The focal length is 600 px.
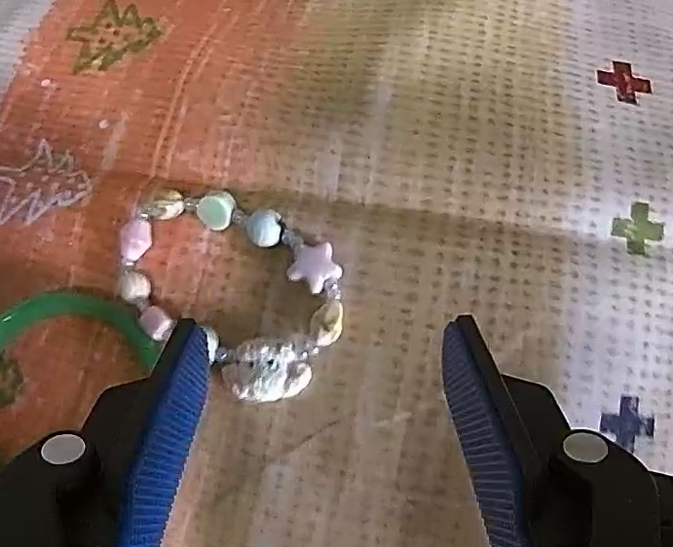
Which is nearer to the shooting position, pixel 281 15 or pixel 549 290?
pixel 549 290

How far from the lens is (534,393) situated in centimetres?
9.5

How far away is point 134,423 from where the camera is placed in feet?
0.289

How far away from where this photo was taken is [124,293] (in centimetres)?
16.6

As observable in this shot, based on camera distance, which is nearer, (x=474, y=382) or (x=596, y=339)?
(x=474, y=382)

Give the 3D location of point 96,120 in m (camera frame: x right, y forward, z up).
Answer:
(-0.085, 0.194, 0.052)

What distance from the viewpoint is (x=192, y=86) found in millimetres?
194

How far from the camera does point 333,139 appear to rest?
17.9 cm

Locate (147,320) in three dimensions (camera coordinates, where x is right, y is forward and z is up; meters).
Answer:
(-0.052, 0.159, -0.014)

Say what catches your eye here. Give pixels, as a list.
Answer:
- bracelet (231, 296)
- bangle (46, 345)

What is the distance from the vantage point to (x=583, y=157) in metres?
0.169

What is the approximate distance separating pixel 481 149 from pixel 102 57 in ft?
0.468

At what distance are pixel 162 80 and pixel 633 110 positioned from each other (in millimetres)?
161

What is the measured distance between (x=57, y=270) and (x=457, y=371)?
126 millimetres

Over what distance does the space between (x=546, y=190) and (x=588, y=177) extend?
14 millimetres

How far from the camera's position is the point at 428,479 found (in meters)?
0.142

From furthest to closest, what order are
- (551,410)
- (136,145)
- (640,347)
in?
(136,145), (640,347), (551,410)

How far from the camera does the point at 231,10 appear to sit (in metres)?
0.207
